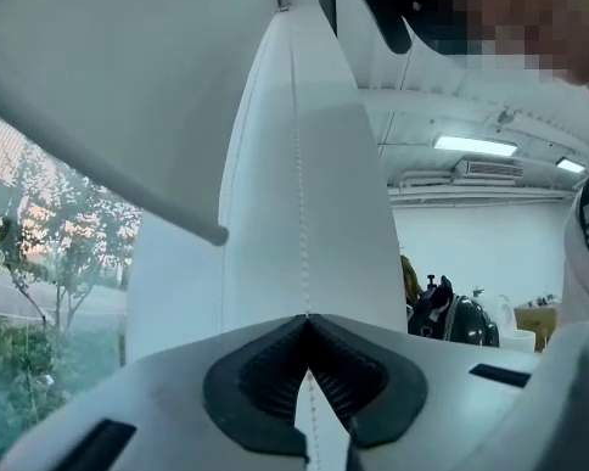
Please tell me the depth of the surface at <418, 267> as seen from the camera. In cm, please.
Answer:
~212.0 centimetres.
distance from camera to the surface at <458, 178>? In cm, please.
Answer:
~180.8 centimetres.
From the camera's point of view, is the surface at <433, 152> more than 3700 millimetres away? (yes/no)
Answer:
No.
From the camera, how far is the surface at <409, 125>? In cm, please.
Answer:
~141.4 centimetres.
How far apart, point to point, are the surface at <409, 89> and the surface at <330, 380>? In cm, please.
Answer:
~182.9 centimetres.
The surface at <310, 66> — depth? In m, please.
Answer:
~0.274 metres.
